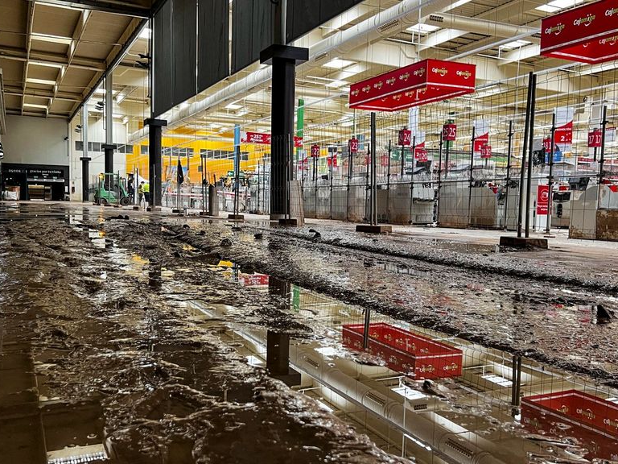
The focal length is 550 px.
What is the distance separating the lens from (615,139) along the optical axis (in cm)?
2066

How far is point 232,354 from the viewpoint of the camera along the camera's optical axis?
1.38m

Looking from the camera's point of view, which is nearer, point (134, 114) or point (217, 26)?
point (217, 26)

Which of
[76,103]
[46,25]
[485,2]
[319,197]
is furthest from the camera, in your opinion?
[76,103]

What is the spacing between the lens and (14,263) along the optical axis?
318 cm

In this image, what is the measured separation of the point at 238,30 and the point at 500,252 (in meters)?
9.75

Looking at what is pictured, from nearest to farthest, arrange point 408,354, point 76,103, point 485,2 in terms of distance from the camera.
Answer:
1. point 408,354
2. point 485,2
3. point 76,103

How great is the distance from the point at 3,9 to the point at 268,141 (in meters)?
9.72

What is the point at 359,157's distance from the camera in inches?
624

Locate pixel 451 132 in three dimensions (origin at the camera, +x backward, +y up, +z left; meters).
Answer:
(-14.19, 2.57, -3.69)

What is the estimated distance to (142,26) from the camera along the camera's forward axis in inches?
758

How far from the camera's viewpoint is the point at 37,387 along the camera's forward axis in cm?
110

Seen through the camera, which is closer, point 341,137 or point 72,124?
point 341,137

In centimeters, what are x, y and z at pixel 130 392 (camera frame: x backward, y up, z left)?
(-109, -32, 36)

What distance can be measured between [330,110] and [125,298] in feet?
81.2

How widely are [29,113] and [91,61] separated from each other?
16.1m

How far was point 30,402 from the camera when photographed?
1014 millimetres

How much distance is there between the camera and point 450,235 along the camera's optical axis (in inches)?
323

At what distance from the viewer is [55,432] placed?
89cm

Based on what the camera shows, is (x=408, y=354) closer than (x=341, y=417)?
No

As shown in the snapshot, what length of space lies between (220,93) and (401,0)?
862cm

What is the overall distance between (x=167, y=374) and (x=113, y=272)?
5.98 feet

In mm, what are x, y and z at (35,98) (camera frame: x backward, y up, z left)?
(-31517, 7746, 15942)
